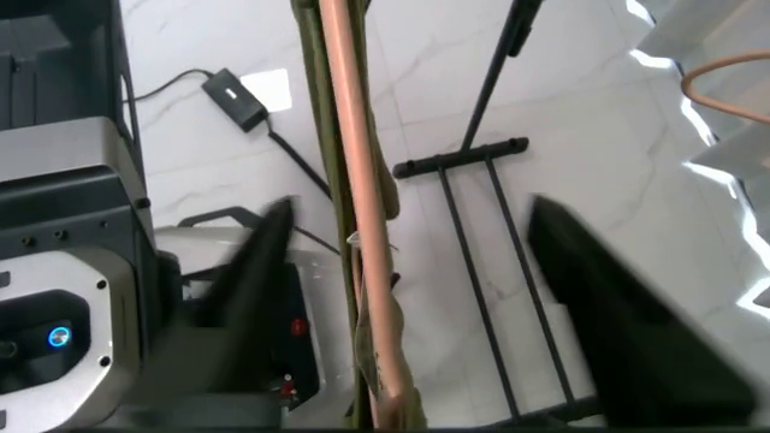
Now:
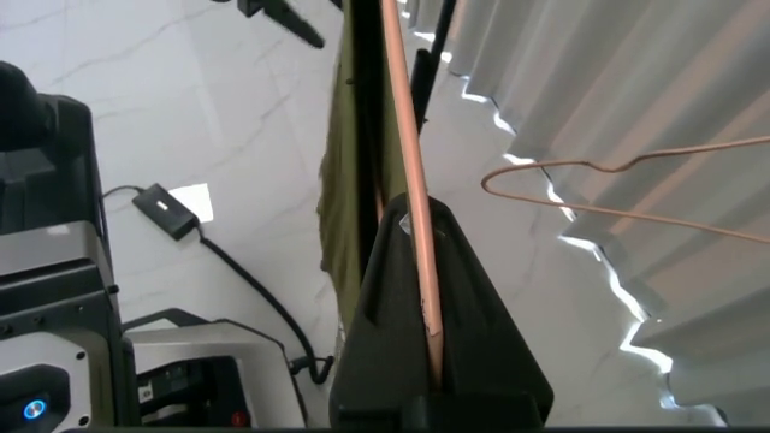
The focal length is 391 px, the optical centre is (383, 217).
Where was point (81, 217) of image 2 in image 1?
[99, 111]
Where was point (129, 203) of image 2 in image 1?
[198, 89]
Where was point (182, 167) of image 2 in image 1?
[251, 48]
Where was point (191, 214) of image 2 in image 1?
[260, 105]
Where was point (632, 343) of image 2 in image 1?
[755, 301]
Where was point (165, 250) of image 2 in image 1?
[233, 142]
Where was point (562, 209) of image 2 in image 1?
[698, 130]
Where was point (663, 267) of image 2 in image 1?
out of view
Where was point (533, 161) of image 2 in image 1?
[671, 62]
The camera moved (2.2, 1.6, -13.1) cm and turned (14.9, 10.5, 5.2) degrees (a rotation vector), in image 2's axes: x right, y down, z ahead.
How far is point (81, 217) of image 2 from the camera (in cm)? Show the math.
In image 1: (99, 111)
Lens distortion: small
With the camera's turn undone = (99, 111) rotated by (-14.9, -10.5, -5.2) degrees = (-22, 239)
Shift in x = -22 - 81 = -103 px
Pixels from centre = -22 - 383 = -405 px
Depth = (focal length * move right - pixels from centre * move ahead) / shift = (391 * 2.2 - (-405) * (-13.1)) / (-103) = (860.2 - 5305.5) / (-103) = -4445.3 / (-103) = 43.2 cm
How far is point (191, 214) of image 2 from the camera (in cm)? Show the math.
In image 1: (260, 105)
Lens distortion: small
With the camera's turn undone = (260, 105) rotated by (-14.9, -10.5, -5.2) degrees = (176, 220)
Shift in x = 176 - 191 = -15 px
Pixels from centre = 176 - 383 = -207 px
Depth = (focal length * move right - pixels from centre * move ahead) / shift = (391 * 2.2 - (-207) * (-13.1)) / (-15) = (860.2 - 2711.7) / (-15) = -1851.5 / (-15) = 123.4 cm
